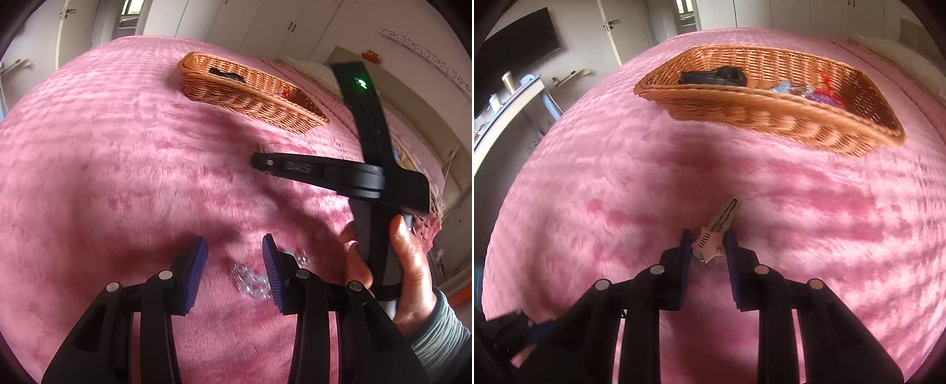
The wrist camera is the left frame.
1. From where this photo was taken, how far away is the basket seen at (250, 98), in metres? Format: JSON
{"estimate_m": 0.258}
2. Find the distance between pixel (228, 351) and the camera. (Unit: metres) Format: JSON
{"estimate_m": 0.084}
3. Guess how far pixel (255, 67) is from the lens. (Unit: metres) Format: JSON
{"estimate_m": 0.769}
4. depth from camera for pixel (109, 218)
(Unit: metres) Format: JSON
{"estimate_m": 0.109}
5. Camera distance of pixel (102, 200), in metres? Format: JSON
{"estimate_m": 0.114}
6. I'm checking: pixel (238, 106) further than 0.55 m from the camera? Format: JSON
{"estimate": false}
